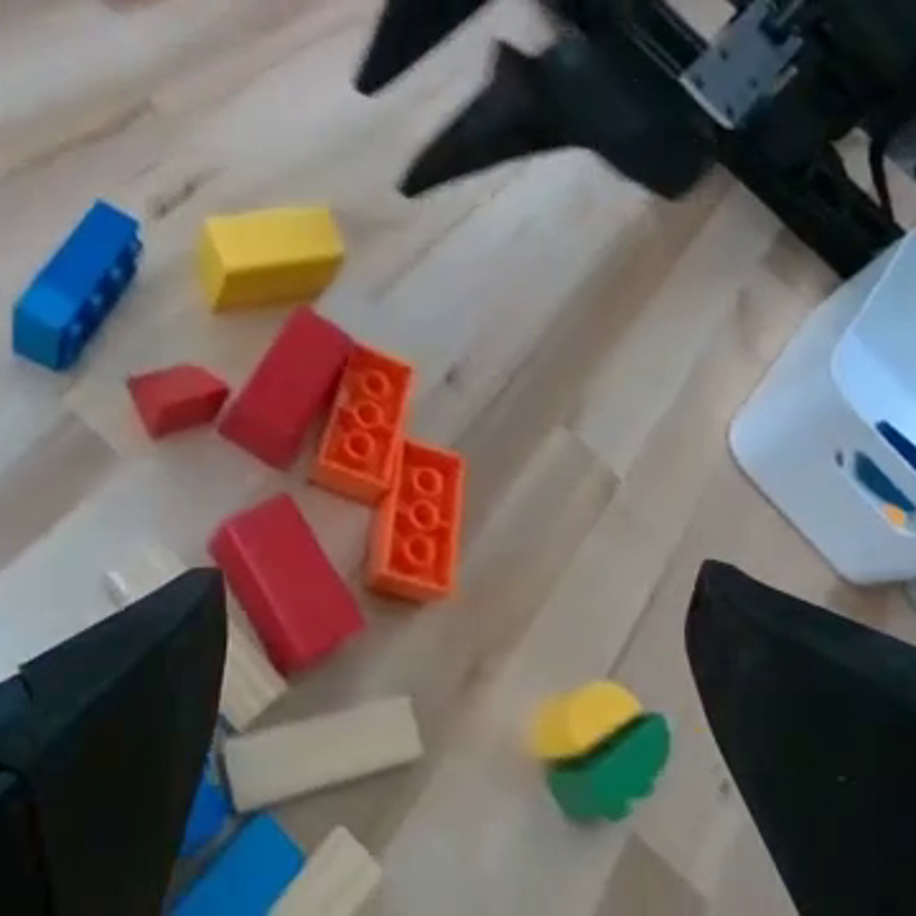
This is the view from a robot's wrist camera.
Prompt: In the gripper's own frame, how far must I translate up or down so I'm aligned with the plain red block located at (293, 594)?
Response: 0.094 m down

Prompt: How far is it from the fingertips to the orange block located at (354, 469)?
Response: 0.244 m

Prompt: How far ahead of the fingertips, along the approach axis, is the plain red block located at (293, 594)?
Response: 0.175 m

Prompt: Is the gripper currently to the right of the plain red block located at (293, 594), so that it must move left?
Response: yep

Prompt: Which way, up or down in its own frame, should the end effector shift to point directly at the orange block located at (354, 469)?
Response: down

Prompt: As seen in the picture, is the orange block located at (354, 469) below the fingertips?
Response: nope

